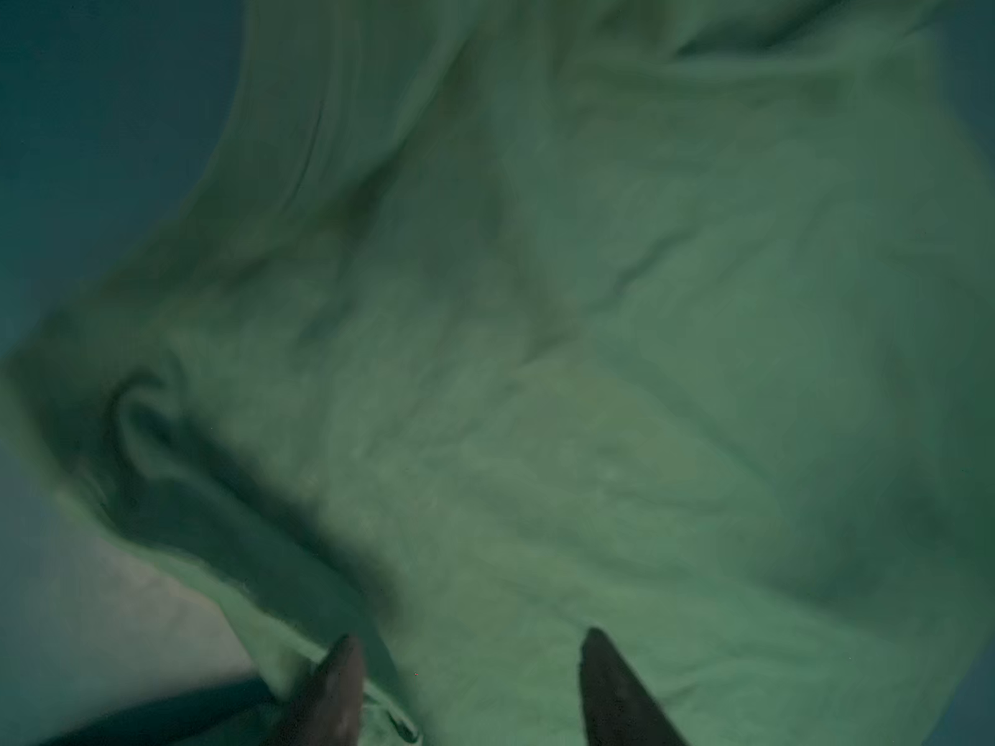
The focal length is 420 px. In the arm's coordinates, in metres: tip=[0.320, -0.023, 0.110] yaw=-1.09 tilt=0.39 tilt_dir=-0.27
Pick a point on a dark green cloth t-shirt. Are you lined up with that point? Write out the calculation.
Dark green cloth t-shirt: at (591, 387)
Where the gripper would land: (406, 477)
Offset right in the image ≈ 0.090 m
Offset up in the image ≈ 0.034 m
Image right, in the arm's axes = (cos(yaw), sin(yaw)) = (cos(-1.09), sin(-1.09)) = (0.462, -0.887)
Image up, in the arm's axes = (-sin(yaw), cos(yaw)) = (0.887, 0.462)
Move = offset right × image right + offset up × image up = 0.090 × (0.462, -0.887) + 0.034 × (0.887, 0.462) = (0.072, -0.064) m
Target = tip + move = (0.320, -0.023) + (0.072, -0.064) = (0.392, -0.087) m
Length of the move = √(0.072² + (-0.064)²) = 0.096 m
Lined up (within 0.02 m)? 0.096 ≥ 0.02, so no
